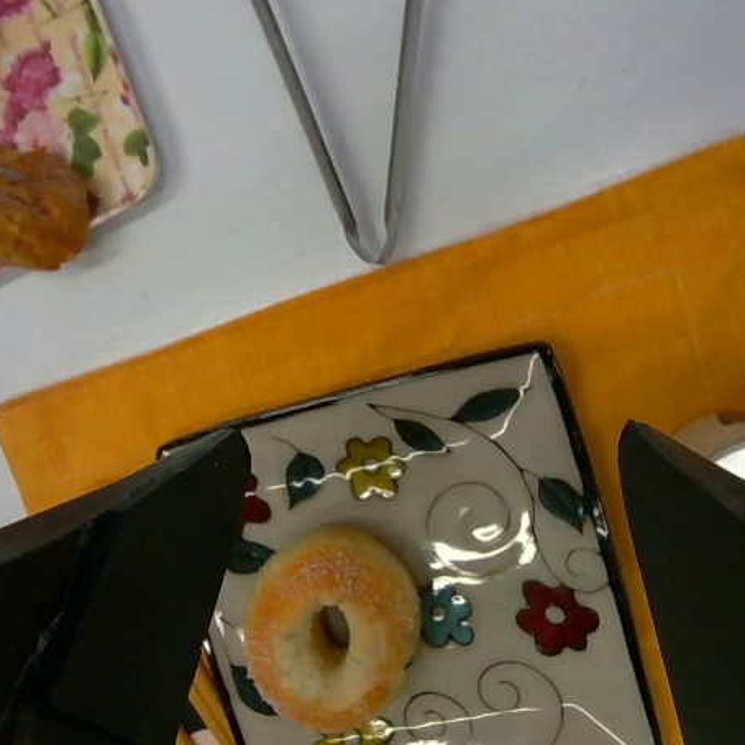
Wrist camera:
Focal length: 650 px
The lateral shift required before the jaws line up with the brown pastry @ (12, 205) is 20 cm to the left.
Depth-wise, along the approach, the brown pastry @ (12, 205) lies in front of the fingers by 17 cm.
